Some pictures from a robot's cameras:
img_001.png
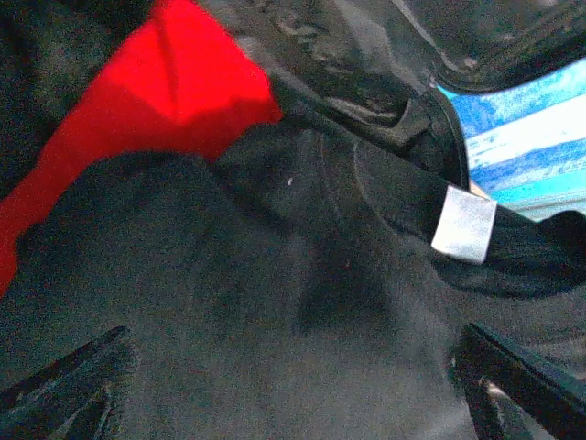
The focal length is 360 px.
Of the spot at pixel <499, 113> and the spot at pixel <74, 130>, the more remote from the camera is the spot at pixel <499, 113>.
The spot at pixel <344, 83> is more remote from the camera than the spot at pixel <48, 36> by 5.3 in.
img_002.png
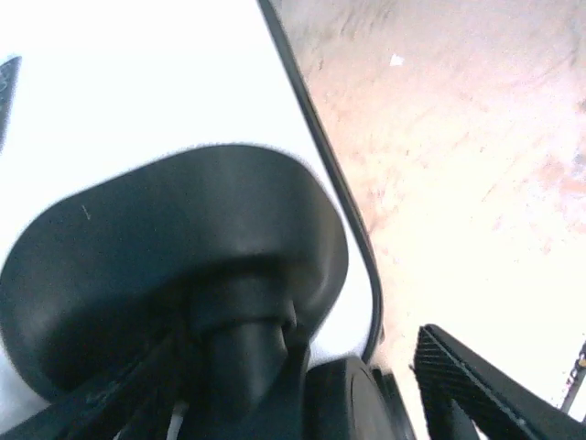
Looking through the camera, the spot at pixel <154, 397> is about 3.1 in away.
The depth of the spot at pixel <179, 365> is 3.7 in.
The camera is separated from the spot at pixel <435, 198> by 11.7 in.
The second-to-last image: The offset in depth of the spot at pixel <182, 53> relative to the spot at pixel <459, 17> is -3.1 in.
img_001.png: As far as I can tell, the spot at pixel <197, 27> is 8.3 in from the camera.
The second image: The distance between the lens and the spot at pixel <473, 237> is 10.9 in.
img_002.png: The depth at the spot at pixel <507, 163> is 11.5 in.
